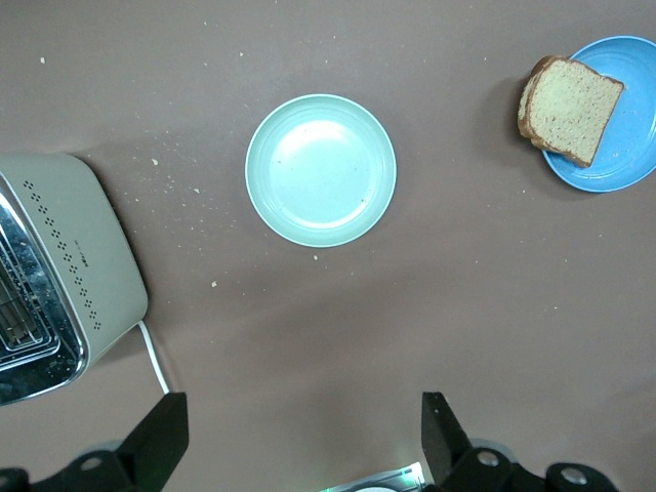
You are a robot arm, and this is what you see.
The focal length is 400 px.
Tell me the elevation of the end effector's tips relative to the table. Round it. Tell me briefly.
The drop is 41 centimetres.

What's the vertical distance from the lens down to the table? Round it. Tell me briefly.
It's 55 centimetres up.

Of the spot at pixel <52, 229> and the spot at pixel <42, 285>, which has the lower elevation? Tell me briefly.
It's the spot at pixel <52, 229>.

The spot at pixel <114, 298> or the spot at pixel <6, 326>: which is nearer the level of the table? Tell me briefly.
The spot at pixel <114, 298> is lower.

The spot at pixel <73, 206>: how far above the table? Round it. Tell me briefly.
Its height is 10 centimetres.

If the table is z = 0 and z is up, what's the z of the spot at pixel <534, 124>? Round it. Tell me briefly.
It's 6 centimetres up.

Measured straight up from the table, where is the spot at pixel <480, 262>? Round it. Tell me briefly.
It's 0 centimetres up.

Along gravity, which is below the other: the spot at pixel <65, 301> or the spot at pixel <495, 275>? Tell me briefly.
The spot at pixel <495, 275> is lower.

